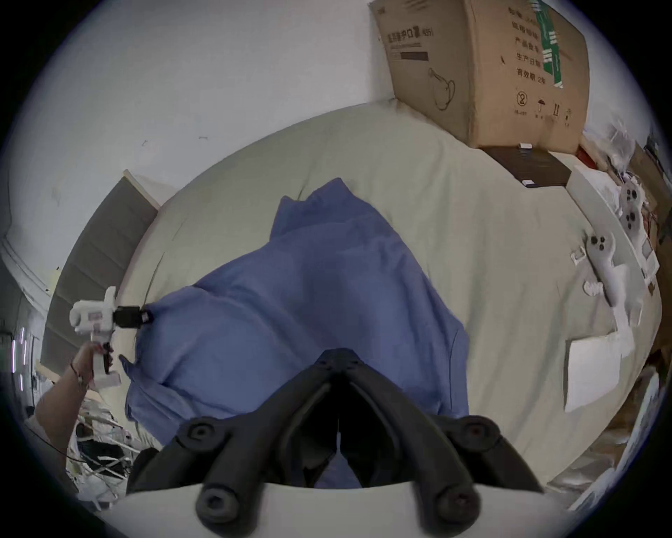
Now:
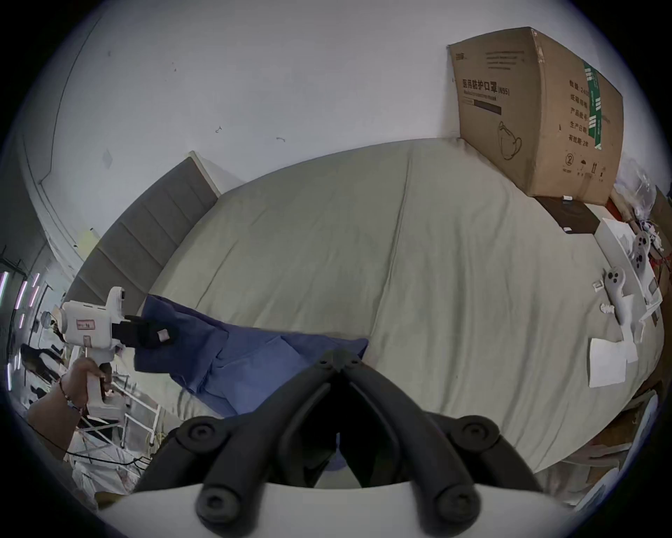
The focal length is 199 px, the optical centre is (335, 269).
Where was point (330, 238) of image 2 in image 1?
[227, 242]
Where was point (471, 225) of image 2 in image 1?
[386, 194]
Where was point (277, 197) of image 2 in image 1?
[198, 202]
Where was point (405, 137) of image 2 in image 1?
[332, 107]
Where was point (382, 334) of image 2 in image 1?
[259, 356]
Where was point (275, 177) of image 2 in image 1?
[203, 178]
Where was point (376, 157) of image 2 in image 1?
[295, 135]
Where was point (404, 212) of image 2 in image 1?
[304, 193]
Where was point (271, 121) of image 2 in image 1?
[191, 122]
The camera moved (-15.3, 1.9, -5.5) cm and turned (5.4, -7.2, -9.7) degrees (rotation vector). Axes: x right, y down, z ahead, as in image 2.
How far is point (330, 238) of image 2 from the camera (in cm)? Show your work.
Match in image 1: (227, 242)
Lens distortion: too large to triangulate
Depth ≈ 45.3 cm
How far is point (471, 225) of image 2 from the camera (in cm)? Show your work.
Match in image 1: (386, 194)
Lens distortion: too large to triangulate
Depth ≈ 35.5 cm
